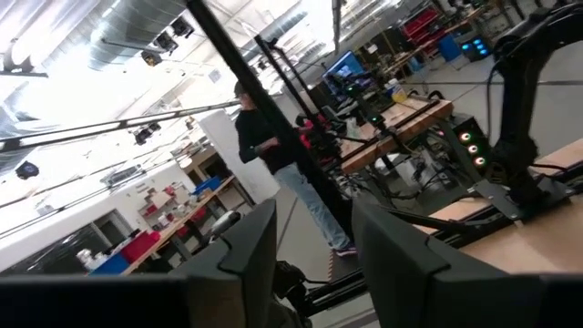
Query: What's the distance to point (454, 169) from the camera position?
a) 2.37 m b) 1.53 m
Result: a)
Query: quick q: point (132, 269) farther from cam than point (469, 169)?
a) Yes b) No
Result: a)
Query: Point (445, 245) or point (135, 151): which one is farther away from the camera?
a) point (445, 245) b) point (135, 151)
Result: b)
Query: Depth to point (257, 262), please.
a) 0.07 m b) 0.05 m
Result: a)
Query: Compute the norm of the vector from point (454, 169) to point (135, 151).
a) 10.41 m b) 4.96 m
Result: b)
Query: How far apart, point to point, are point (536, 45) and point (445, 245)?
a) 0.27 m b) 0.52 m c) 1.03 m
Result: b)
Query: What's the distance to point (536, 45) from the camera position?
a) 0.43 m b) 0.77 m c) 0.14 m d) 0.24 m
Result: a)
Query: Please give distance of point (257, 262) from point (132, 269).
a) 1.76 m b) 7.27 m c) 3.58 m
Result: c)
